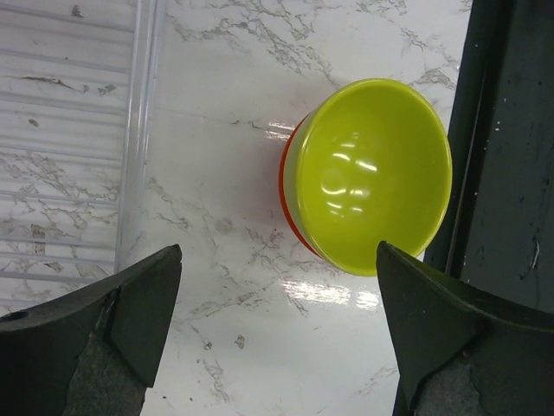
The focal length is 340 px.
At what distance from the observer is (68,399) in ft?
0.241

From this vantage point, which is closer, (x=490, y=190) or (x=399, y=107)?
(x=399, y=107)

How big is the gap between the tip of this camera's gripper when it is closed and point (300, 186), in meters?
0.039

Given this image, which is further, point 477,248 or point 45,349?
point 477,248

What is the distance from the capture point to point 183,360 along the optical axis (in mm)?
263

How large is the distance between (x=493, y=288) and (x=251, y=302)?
20.8 centimetres

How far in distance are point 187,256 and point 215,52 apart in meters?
0.157

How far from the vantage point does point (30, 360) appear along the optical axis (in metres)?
0.061

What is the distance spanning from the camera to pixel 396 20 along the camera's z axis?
0.273m

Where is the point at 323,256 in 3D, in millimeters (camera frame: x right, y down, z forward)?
(22, 25, 181)

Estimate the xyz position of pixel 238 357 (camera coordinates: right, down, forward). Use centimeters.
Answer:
(-3.5, 11.8, 26.9)

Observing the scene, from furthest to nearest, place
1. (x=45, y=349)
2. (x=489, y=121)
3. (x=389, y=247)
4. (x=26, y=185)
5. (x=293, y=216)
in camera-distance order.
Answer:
(x=489, y=121) > (x=26, y=185) > (x=293, y=216) > (x=389, y=247) > (x=45, y=349)

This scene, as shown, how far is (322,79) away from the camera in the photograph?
268 millimetres

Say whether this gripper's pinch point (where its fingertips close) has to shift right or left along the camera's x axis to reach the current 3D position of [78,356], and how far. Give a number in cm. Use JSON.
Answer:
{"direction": "left", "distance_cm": 4.4}

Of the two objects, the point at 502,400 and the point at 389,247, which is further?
the point at 389,247

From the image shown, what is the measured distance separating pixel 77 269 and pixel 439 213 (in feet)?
0.847

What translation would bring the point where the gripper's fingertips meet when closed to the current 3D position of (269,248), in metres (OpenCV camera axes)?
(-0.008, 0.012, 0.119)

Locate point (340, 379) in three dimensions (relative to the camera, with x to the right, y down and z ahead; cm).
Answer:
(4.9, 14.1, 28.0)

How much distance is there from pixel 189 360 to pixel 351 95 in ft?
0.741

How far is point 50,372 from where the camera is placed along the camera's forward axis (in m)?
0.066

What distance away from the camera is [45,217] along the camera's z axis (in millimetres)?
246

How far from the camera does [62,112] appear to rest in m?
0.245

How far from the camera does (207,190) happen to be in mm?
260

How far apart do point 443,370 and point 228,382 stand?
222 mm

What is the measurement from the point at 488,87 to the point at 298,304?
245 mm

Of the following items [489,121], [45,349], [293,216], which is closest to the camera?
[45,349]

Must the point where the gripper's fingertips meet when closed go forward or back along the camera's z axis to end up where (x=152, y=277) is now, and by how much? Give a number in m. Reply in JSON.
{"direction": "back", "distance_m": 0.033}
